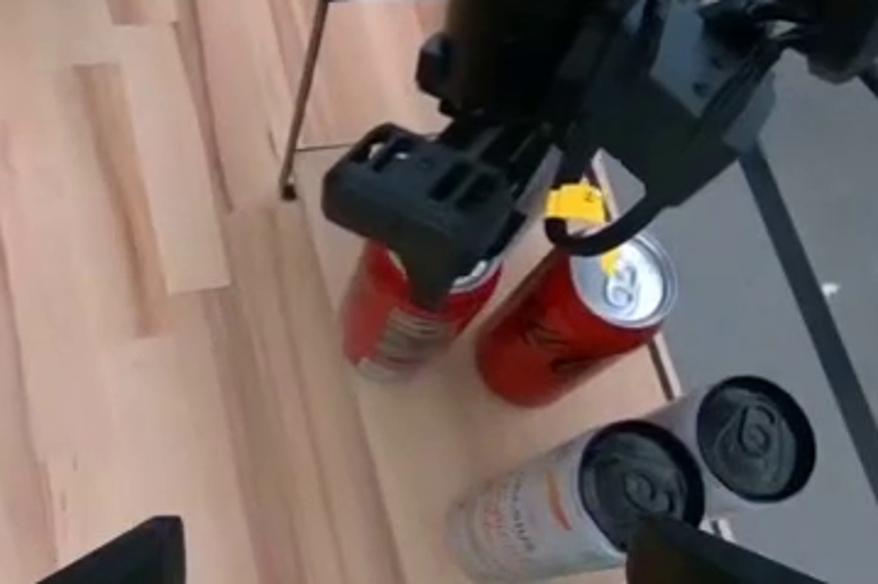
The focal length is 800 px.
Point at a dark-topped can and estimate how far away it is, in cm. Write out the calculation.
Position in the image: (759, 436)
Opposite edges: (712, 388), (769, 501)
Size in pixels = √((769 - 712)² + (501 - 388)²) = 127 px
Real size ≈ 5.2 cm
Distance = focal length · real size / size in pixels = 800 · 5.2 / 127 = 32.8 cm
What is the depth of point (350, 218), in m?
0.258
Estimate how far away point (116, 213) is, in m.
0.515
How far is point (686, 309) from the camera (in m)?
1.588
